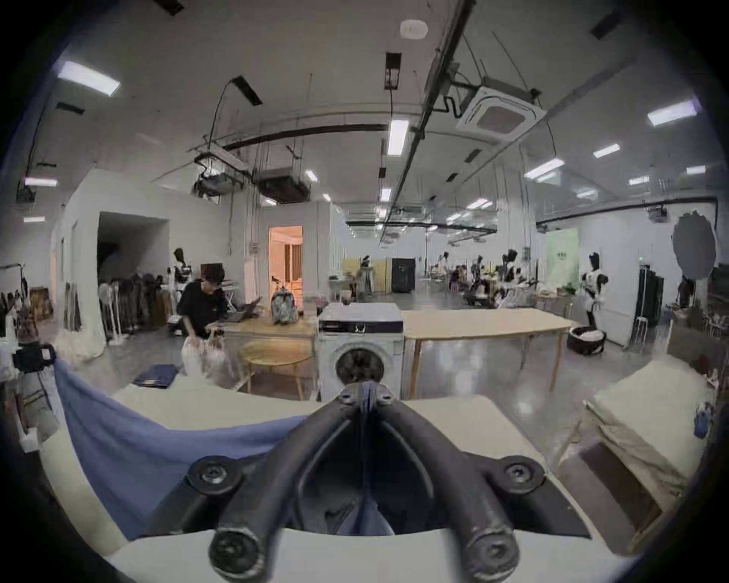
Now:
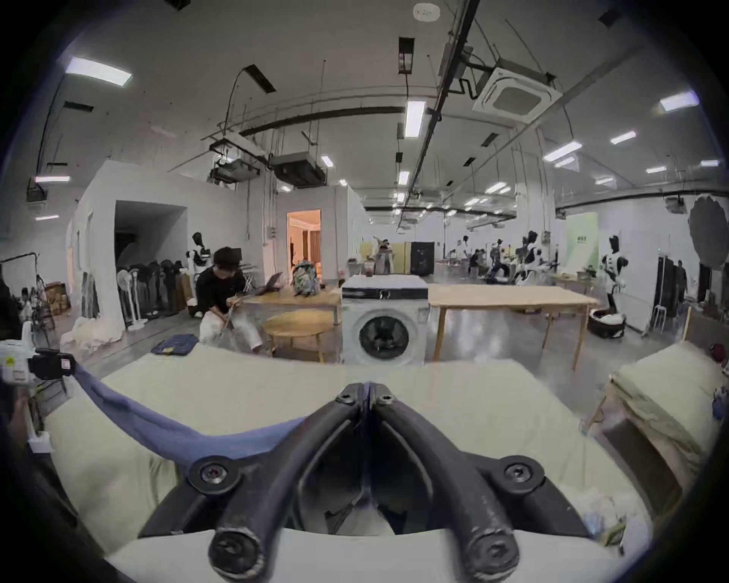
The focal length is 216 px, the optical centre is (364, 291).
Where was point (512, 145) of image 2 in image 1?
[495, 161]
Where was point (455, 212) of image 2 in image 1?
[436, 227]
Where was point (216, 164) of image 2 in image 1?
[201, 177]
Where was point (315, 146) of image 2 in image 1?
[300, 160]
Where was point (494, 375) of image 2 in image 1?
[463, 412]
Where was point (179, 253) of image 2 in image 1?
[161, 268]
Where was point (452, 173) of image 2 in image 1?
[435, 188]
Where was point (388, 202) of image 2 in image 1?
[371, 217]
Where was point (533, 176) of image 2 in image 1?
[514, 191]
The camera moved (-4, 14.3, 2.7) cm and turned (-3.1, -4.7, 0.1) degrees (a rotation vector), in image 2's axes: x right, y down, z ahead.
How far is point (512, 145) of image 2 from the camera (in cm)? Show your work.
Same point in image 1: (495, 161)
Lens distortion: too large to triangulate
Estimated depth: about 462.8 cm
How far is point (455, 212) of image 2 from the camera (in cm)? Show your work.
Same point in image 1: (436, 227)
Lens distortion: too large to triangulate
Estimated depth: about 741.3 cm
